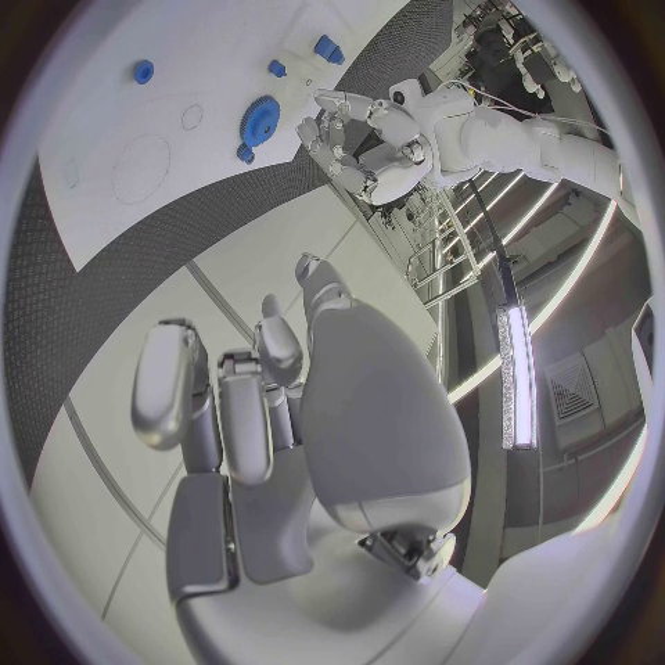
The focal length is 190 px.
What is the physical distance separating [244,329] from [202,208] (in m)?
0.795

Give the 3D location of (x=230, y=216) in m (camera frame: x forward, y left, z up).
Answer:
(0.304, 0.184, 0.177)

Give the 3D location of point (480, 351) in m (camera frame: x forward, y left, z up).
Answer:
(1.752, -1.821, -0.186)

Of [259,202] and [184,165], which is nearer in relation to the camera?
[184,165]

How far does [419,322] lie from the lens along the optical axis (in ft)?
3.809

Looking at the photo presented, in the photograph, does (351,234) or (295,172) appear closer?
(295,172)

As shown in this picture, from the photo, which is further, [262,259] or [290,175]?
[262,259]

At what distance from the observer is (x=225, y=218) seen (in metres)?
0.290

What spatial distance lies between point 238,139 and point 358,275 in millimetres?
973

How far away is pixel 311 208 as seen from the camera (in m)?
1.016

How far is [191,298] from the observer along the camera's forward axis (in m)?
0.824

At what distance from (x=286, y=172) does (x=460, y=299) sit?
2812 mm

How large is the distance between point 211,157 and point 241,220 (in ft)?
0.638

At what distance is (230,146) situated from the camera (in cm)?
17.3

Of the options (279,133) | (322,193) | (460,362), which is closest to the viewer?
(279,133)

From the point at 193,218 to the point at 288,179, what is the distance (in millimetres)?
250

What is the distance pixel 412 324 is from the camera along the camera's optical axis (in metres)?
1.157

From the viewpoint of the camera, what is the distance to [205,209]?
0.227 m

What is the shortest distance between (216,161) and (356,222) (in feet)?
3.345

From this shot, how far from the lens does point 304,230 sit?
1.029 meters

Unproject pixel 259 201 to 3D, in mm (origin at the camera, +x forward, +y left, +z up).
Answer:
(353, 145, 227)

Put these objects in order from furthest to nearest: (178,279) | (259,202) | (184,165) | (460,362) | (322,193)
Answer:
(460,362) > (322,193) > (178,279) > (259,202) > (184,165)

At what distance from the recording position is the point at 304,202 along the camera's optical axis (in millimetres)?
1004
